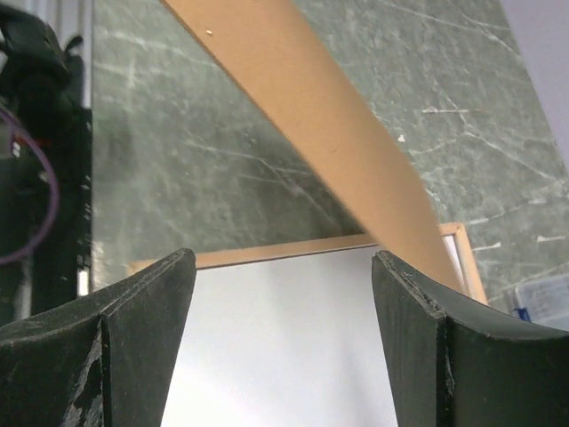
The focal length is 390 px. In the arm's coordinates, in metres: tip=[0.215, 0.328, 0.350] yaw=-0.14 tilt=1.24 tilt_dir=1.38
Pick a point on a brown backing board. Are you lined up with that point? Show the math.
Brown backing board: pixel (255, 35)
Going straight down, the gripper lands at: (252, 327)
Error right in the picture ≈ -0.015 m
Error up in the picture ≈ 0.137 m
Picture right, in the arm's axes = (cos(yaw), sin(yaw)) = (cos(-0.14), sin(-0.14)) = (0.990, -0.140)
Picture up, in the arm's axes = (-sin(yaw), cos(yaw)) = (0.140, 0.990)
Move = error right * picture right + error up * picture up = -0.015 * (0.990, -0.140) + 0.137 * (0.140, 0.990) = (0.004, 0.138) m
New position = tip + move = (0.215, 0.328) + (0.004, 0.138) = (0.219, 0.466) m
Length of the move = sqrt(0.004^2 + 0.138^2) = 0.138 m
Lined up (within 0.02 m)? 0.138 >= 0.02, so no
